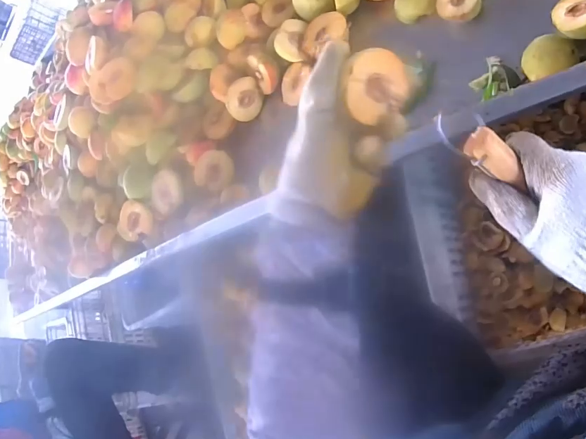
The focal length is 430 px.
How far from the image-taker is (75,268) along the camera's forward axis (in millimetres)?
792

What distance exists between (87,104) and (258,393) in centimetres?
60.2

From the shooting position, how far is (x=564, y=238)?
0.227 metres

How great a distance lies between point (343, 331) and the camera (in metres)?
0.325

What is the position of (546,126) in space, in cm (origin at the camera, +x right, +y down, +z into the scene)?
(37.7, -14.1, 56.1)

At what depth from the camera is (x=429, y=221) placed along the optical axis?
0.532m

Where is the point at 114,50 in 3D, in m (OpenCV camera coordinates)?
(-0.297, -0.242, 0.599)

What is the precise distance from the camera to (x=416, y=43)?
44.1cm

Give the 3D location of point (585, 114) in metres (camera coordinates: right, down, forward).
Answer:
(0.443, -0.162, 0.542)

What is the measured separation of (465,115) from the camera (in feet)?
1.270

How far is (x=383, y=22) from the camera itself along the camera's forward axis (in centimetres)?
47.7

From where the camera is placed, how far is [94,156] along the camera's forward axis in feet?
2.307

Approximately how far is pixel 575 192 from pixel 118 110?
2.123ft

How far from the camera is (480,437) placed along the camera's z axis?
33.9 centimetres
